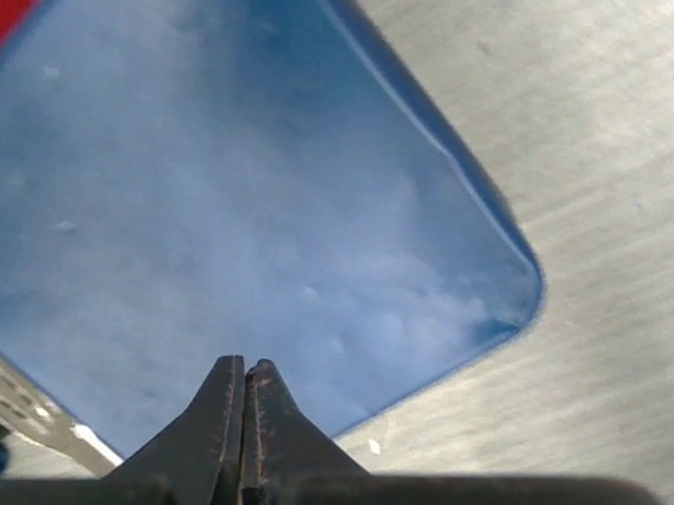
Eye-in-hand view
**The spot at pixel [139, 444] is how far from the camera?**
Around 25.8 cm

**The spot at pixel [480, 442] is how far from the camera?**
Around 33.3 cm

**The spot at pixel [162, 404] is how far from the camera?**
Around 25.0 cm

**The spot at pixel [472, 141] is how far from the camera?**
Around 26.7 cm

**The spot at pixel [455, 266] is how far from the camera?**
Around 22.0 cm

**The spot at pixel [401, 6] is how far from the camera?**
Around 24.6 cm

